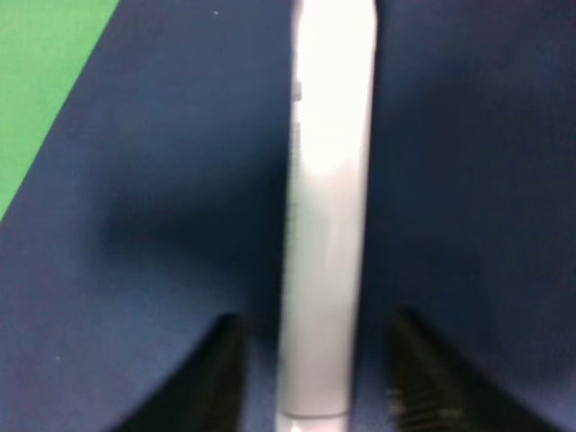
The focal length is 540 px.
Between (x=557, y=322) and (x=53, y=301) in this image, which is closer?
(x=557, y=322)

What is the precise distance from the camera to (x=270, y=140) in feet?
0.473

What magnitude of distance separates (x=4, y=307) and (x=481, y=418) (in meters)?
0.138

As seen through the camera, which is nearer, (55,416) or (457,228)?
(457,228)

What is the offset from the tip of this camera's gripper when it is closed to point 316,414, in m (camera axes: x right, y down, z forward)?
(0.002, 0.017, 0.010)

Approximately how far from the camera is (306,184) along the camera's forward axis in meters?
0.130

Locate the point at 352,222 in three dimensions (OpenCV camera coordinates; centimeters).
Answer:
(1.4, 0.1, 13.1)

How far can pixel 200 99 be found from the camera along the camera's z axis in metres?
0.148

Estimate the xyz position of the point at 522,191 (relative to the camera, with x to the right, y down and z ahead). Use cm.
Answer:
(5.5, -0.7, 13.1)

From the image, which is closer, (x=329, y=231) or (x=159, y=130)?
(x=329, y=231)

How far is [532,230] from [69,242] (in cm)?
12.3

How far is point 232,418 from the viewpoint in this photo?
4.22 inches

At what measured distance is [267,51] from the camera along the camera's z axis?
0.144m

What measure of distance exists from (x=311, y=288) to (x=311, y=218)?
0.055ft

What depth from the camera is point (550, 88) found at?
0.128m

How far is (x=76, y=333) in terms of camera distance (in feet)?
0.515

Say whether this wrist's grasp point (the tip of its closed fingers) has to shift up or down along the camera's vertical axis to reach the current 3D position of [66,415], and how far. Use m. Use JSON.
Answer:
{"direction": "down", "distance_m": 0.026}

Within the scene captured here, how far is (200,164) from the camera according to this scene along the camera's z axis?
0.148 metres

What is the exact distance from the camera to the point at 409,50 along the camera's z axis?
0.440 ft

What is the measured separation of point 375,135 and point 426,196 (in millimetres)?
20

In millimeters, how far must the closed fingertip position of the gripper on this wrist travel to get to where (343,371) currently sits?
15

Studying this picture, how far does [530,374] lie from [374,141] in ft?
0.222

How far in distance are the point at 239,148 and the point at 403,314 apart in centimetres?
6.2

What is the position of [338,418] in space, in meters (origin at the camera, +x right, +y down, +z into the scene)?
(0.011, 0.049, 0.135)

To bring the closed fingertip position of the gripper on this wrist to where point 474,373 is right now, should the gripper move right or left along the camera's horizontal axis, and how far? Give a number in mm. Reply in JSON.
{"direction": "right", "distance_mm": 28}
